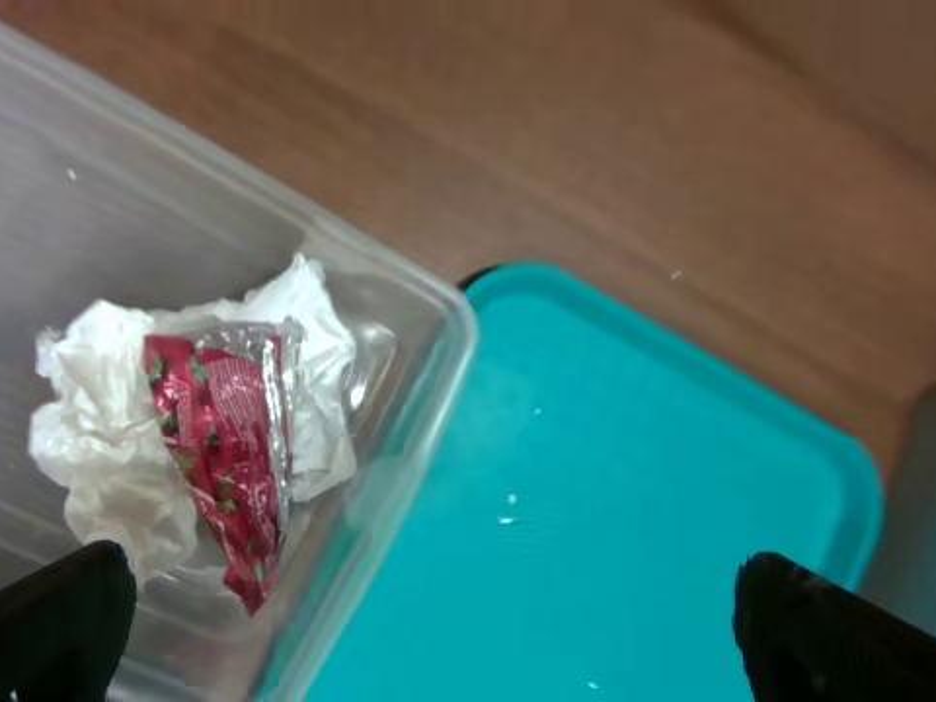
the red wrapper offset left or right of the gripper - Left 9.0 cm.
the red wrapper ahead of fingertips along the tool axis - 16.8 cm.
